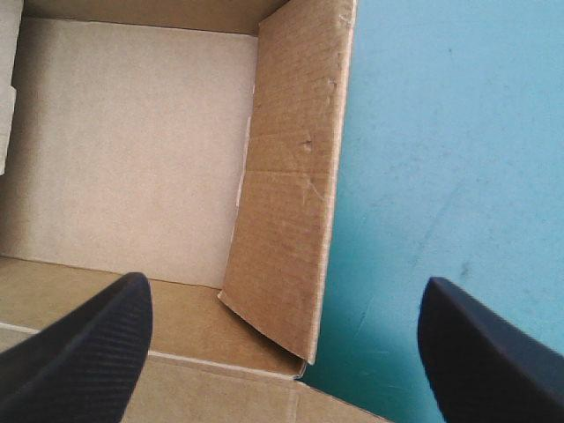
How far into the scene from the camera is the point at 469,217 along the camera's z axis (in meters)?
0.283

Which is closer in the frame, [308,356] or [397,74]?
[308,356]

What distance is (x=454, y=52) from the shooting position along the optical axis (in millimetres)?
287

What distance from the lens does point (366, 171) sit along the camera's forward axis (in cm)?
29.2

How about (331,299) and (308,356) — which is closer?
(308,356)

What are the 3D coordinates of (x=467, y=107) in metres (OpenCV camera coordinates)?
(0.122, -0.054, 0.285)

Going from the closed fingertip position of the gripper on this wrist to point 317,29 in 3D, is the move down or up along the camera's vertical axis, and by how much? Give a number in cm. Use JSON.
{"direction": "up", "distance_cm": 11.1}

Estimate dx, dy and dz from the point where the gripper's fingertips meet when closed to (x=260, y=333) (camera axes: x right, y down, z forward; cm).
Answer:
(-1.2, 4.3, 10.9)

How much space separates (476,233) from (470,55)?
4.56 inches

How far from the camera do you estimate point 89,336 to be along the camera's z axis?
0.087 m

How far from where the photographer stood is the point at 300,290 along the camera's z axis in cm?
19.8

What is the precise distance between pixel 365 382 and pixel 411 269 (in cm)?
8.0

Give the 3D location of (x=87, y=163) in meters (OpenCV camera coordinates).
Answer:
(-0.139, -0.020, 0.315)

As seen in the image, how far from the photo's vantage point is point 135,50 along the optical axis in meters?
0.314

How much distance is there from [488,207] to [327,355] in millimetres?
143

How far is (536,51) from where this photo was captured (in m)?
0.281

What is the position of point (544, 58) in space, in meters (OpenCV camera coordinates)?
(0.168, -0.085, 0.281)

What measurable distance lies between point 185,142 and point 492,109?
206mm

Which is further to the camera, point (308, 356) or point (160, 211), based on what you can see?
point (160, 211)

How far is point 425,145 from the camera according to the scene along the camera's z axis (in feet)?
0.944

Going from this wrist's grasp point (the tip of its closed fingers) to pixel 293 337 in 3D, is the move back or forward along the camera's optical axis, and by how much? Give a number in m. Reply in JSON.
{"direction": "forward", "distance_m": 0.076}

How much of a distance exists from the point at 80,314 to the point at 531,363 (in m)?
0.089

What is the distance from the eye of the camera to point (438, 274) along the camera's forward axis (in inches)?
11.20

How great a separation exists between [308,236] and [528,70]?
194mm

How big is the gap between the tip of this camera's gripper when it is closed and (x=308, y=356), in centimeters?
7.8

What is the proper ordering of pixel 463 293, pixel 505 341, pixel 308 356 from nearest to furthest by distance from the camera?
1. pixel 505 341
2. pixel 463 293
3. pixel 308 356

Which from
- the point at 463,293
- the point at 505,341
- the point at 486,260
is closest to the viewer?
the point at 505,341
